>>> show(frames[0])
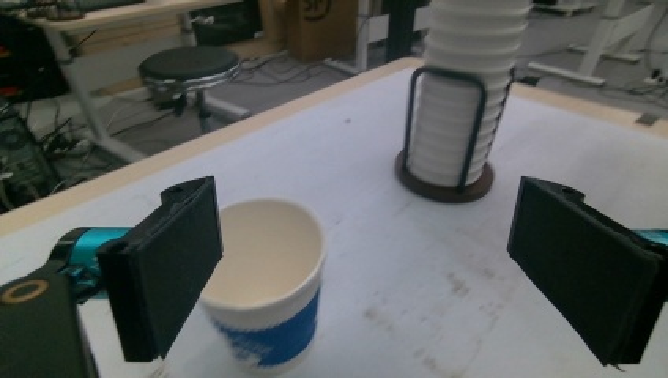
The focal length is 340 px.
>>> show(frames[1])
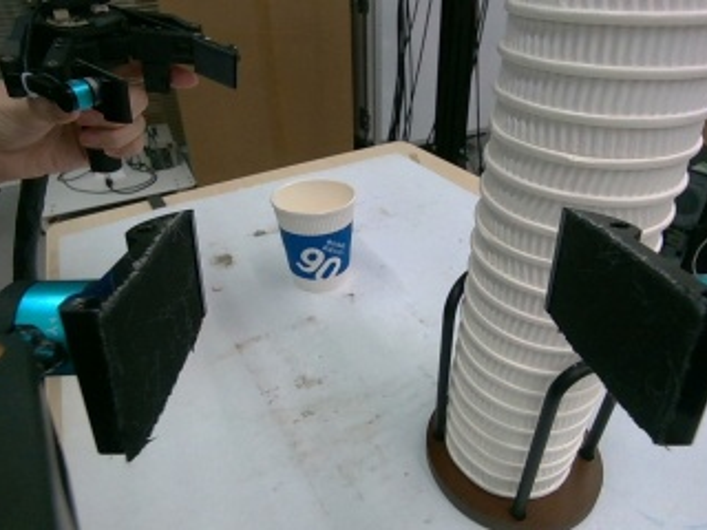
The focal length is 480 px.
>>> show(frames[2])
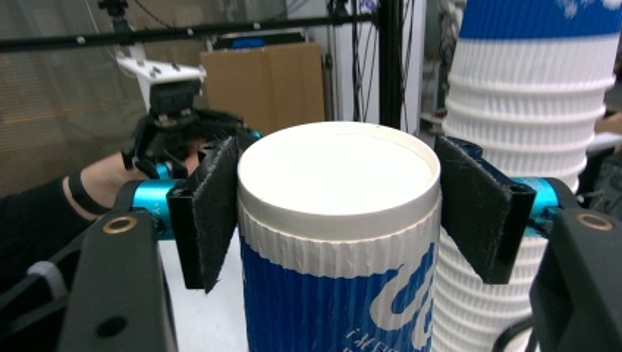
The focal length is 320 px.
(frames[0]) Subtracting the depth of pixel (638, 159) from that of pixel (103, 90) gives 68.0 inches.
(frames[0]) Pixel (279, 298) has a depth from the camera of 6.2 inches.
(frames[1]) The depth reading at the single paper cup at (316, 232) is 16.8 inches.
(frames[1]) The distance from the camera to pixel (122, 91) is 9.9 inches.
